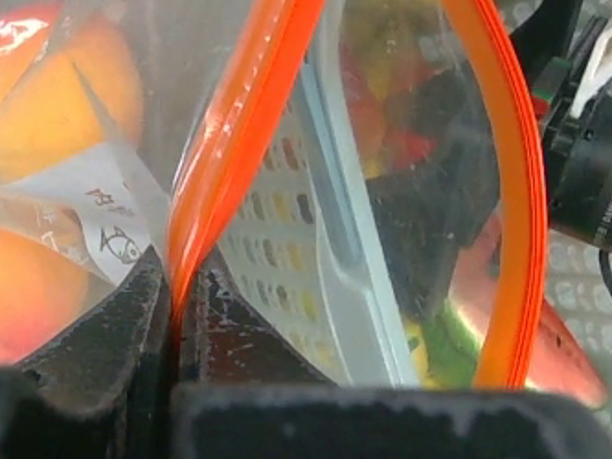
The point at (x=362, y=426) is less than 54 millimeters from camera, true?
yes
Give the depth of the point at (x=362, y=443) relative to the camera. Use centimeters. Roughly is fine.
roughly 4 centimeters
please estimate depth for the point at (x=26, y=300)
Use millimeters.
roughly 288 millimeters
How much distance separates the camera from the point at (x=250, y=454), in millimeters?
roughly 36 millimeters
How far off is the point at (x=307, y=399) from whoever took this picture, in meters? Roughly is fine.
roughly 0.04 meters
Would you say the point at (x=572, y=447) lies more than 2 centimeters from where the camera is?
yes
